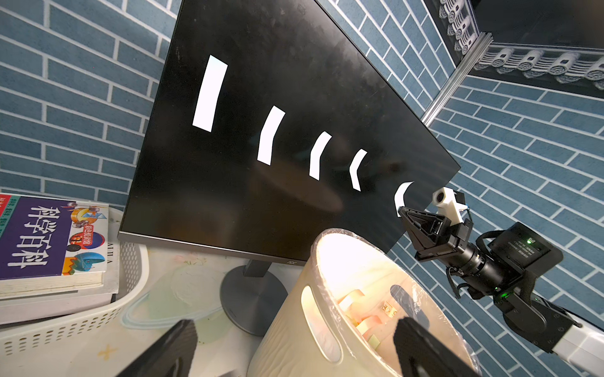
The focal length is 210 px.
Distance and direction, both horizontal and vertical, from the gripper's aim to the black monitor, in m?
0.013 m to the left, then 0.017 m up
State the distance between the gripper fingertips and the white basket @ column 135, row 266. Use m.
about 0.440 m
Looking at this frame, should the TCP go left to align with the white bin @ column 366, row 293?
no
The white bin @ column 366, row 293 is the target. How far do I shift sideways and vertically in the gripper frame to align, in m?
0.149 m to the right, then 0.274 m down
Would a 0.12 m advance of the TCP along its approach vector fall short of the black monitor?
yes
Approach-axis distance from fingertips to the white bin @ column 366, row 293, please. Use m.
about 0.253 m
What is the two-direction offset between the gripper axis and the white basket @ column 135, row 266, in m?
0.306 m to the left, then 0.196 m down
